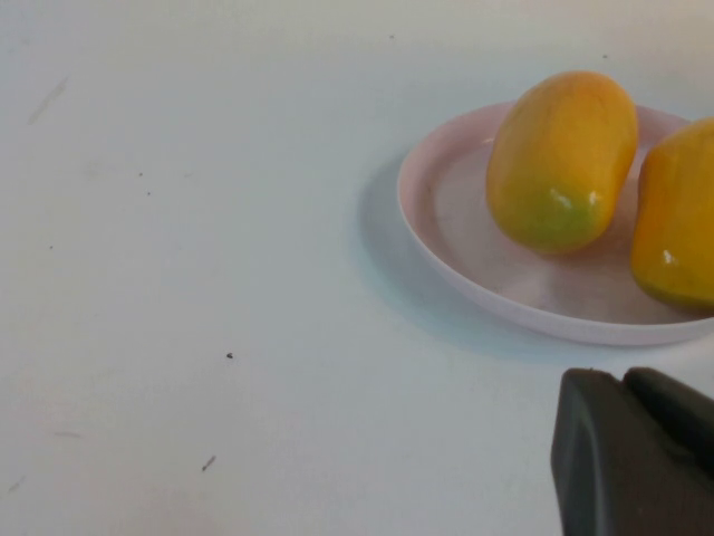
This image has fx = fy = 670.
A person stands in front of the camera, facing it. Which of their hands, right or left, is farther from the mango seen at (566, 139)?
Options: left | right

right

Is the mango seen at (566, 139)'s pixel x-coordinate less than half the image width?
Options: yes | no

no

